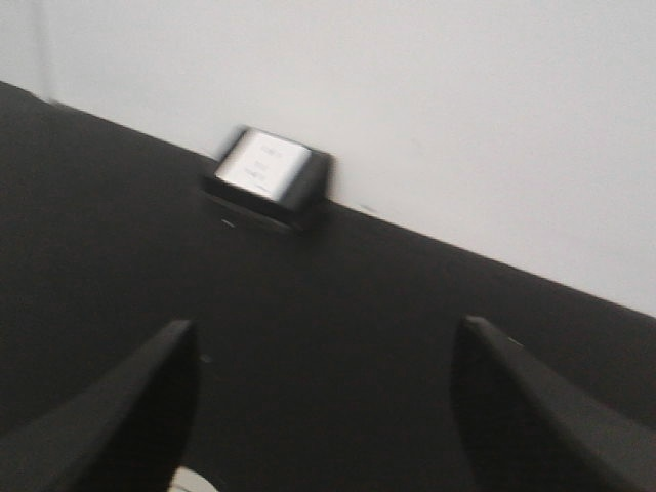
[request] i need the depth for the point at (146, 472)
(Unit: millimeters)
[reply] 66
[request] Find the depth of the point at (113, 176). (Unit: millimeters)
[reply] 665
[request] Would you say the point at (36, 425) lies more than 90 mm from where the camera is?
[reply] No.
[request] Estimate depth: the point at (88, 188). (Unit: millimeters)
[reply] 633
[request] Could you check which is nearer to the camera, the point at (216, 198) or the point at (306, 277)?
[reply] point at (306, 277)
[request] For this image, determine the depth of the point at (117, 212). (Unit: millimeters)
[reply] 592
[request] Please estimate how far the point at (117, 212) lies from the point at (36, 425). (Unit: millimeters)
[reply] 564
